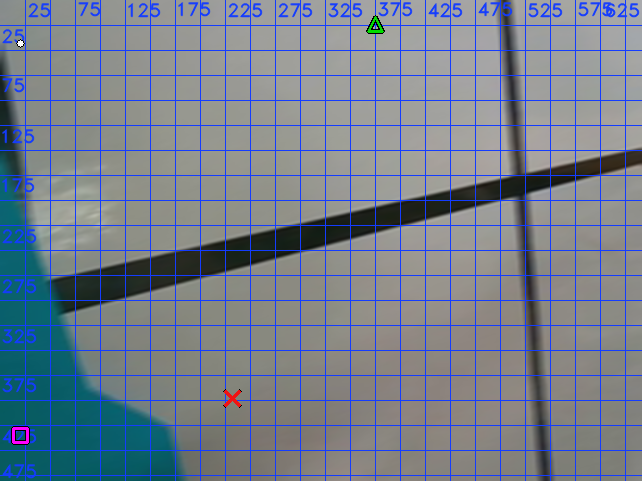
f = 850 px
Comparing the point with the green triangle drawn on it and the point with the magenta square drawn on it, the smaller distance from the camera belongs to the point with the magenta square drawn on it.
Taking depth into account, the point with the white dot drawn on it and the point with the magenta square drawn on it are 4 cm apart.
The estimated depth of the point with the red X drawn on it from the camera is 11 cm.
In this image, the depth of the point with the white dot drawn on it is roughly 9 cm.
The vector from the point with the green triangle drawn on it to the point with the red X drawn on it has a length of 6 cm.
